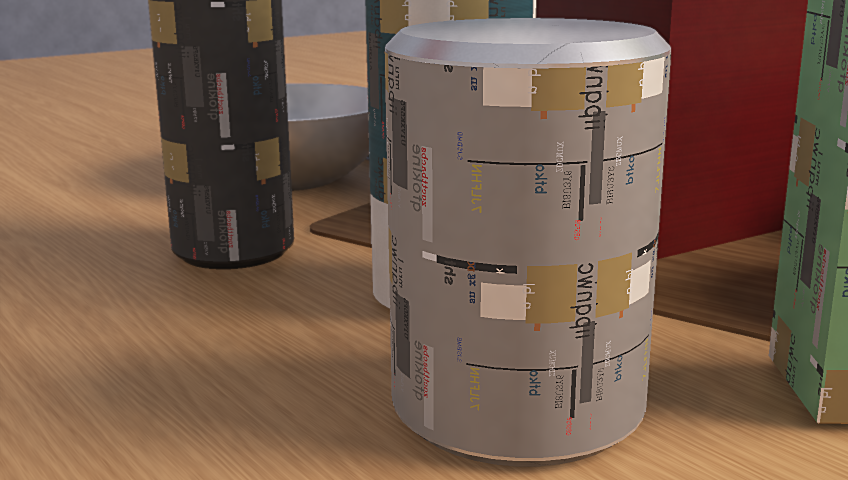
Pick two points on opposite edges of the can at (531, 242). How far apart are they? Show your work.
Real size ≈ 7.0 cm
Endpoints: (389, 242), (657, 242)
Apparent size = 657 − 389 = 268 px
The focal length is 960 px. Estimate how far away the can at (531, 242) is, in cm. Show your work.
Depth = focal length × real size / apparent size = 960 × 7.0 / 268 = 25.1 cm
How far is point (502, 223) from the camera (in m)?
0.230
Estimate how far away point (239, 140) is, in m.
0.385
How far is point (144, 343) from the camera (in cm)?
33.2
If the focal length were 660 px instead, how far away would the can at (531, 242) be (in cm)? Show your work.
Depth = focal length × real size / apparent size = 660 × 7.0 / 268 = 17.2 cm
